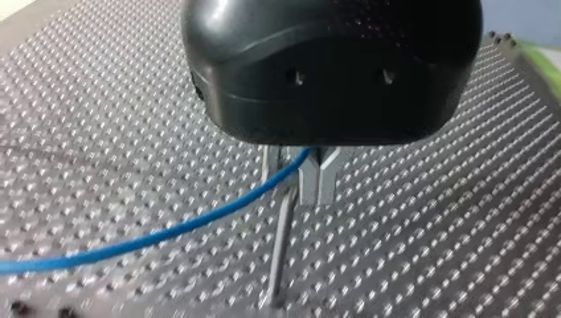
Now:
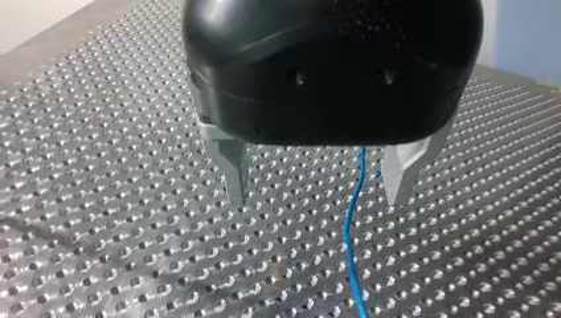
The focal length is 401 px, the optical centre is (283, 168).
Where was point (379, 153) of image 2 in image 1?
hidden
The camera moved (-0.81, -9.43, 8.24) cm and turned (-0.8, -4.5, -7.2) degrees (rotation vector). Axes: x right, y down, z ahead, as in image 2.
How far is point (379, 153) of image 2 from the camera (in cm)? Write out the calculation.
In image 1: hidden, so can't triangulate
Depth by eye ≈ 44.5 cm
